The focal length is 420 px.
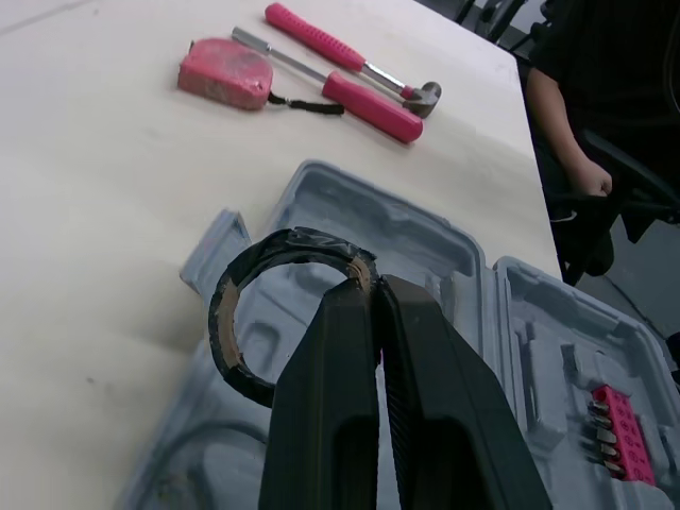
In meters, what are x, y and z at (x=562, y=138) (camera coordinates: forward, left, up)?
(0.969, -0.538, 0.284)

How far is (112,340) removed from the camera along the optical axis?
15.6cm

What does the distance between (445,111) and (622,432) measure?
30.5 cm

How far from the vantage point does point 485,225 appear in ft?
0.985

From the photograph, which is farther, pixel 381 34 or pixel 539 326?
pixel 381 34

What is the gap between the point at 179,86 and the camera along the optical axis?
27.0cm

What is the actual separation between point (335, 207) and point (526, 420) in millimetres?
146

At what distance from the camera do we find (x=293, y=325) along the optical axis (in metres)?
0.180

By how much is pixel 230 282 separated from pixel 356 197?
15.9 centimetres

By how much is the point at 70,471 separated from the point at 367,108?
11.57 inches

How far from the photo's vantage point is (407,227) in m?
0.245

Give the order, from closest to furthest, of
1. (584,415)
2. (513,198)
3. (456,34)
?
(584,415), (513,198), (456,34)

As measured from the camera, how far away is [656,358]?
25.2 cm

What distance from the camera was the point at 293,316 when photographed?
18.3 cm

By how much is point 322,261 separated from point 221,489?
88 mm

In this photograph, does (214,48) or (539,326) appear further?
(214,48)

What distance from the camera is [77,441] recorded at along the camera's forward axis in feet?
0.436

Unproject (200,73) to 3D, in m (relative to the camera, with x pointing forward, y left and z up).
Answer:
(0.268, 0.088, 0.120)

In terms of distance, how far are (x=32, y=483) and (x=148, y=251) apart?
94 mm

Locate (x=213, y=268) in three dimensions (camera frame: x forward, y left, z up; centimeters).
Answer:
(16.0, 4.7, -0.4)

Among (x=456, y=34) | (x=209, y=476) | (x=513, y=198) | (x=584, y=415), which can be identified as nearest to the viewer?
(x=209, y=476)

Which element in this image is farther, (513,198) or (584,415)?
(513,198)

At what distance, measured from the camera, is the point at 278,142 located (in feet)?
0.895
